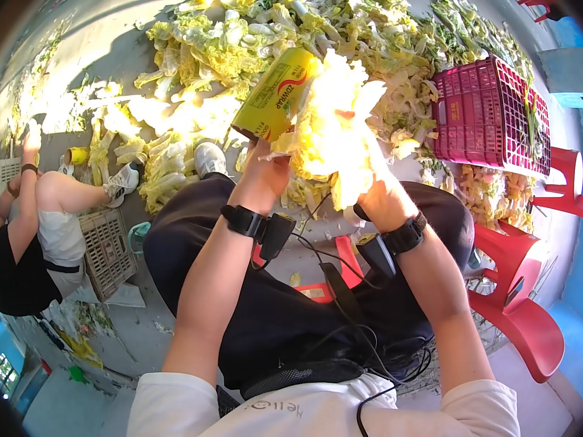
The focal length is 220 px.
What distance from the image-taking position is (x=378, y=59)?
0.660 metres

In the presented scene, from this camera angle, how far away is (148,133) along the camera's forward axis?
797mm

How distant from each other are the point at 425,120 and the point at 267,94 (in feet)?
2.668

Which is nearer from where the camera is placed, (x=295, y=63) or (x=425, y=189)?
(x=295, y=63)

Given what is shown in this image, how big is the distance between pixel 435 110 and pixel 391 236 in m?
0.814

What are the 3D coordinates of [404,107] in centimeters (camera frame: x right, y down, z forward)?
(46.7, -47.0, 76.7)

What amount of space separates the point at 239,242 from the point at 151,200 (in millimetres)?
662

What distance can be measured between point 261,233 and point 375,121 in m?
0.706

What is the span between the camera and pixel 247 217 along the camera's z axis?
305mm

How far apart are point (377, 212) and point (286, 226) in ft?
0.423

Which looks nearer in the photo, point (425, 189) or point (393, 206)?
point (393, 206)

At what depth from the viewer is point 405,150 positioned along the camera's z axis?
2.595ft

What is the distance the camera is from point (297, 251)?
923mm

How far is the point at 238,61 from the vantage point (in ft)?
2.193

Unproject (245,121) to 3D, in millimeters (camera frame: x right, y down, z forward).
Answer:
(-69, -143, 305)

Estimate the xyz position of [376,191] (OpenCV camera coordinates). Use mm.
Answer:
(114, -37, 284)

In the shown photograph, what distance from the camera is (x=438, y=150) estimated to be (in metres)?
0.775

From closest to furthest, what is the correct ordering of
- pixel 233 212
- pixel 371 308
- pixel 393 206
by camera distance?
1. pixel 393 206
2. pixel 233 212
3. pixel 371 308

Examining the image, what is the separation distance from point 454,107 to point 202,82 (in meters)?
0.997

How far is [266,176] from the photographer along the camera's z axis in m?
0.321

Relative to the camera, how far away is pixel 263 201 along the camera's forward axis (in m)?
0.324

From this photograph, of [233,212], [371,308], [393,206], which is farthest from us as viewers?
[371,308]
